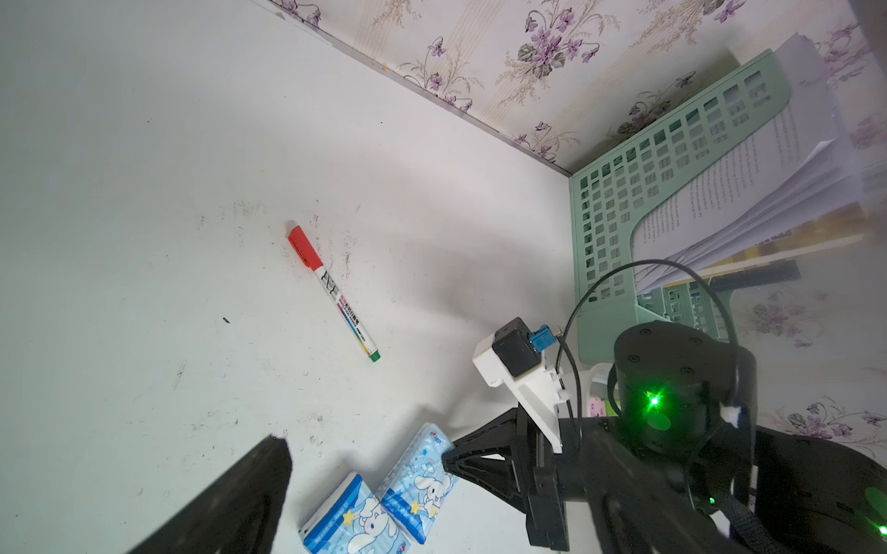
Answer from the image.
1. Is the red-capped marker pen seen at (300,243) less than 20 cm from where the fingers end? True or false?
false
